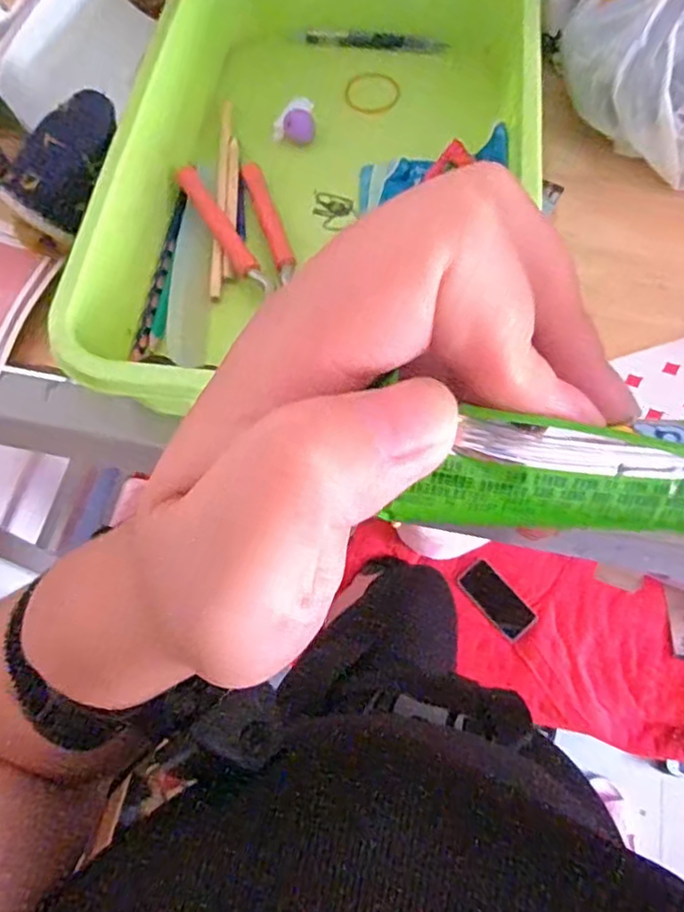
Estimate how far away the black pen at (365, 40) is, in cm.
48.0
